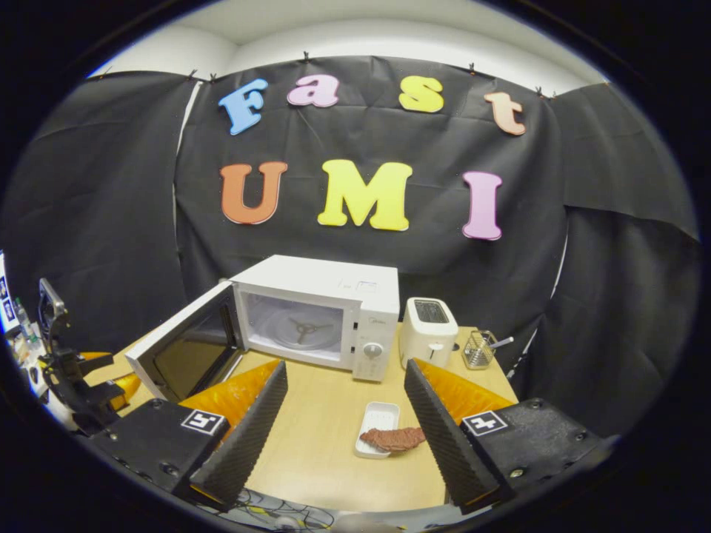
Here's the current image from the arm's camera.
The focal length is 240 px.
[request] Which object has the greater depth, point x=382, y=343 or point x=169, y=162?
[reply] point x=169, y=162
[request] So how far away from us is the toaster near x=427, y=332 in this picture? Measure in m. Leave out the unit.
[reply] 0.525
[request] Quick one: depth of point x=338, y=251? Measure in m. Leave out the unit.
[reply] 0.951
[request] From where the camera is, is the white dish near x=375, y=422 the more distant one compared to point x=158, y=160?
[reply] nope
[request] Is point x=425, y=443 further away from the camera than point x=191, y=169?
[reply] nope
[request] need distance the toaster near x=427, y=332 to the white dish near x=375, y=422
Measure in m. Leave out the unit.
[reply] 0.262
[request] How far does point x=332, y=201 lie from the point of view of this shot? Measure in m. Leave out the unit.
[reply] 0.917
